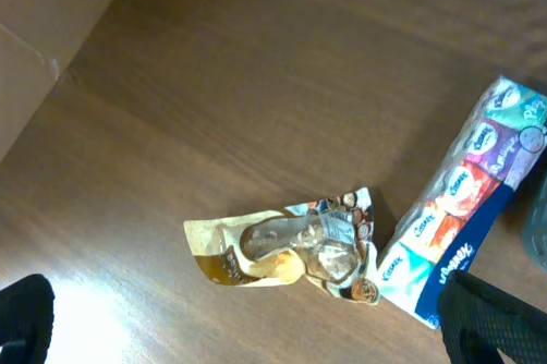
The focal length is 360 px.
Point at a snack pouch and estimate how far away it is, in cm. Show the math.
Location: (514, 122)
Edges: (398, 306), (531, 90)
Size in pixels = √((531 - 398)² + (306 - 90)²) = 254 px
True size ≈ 26.5 cm
Distance = focal length · true size / size in pixels = 360 · 26.5 / 254 = 37.6 cm
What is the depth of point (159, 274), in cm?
44.8
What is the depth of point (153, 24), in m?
0.56
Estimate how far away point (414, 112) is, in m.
0.45
